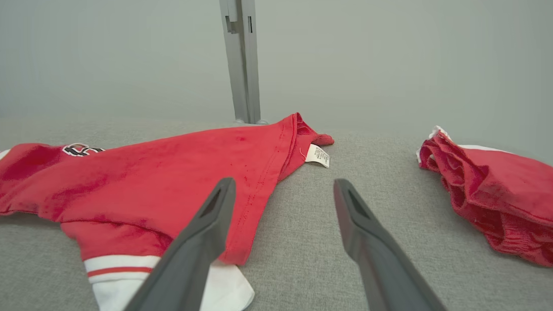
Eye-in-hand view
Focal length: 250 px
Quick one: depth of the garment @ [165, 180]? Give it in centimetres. 23.4 cm or so.
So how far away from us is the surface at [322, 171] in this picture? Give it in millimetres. Around 292 mm.
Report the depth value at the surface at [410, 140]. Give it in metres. It's 0.368 m away.
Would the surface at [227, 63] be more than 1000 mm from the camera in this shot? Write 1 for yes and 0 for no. 0
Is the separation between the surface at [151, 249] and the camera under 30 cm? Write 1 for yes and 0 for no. 1
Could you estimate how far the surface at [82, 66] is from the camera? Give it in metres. 0.728 m, roughly.
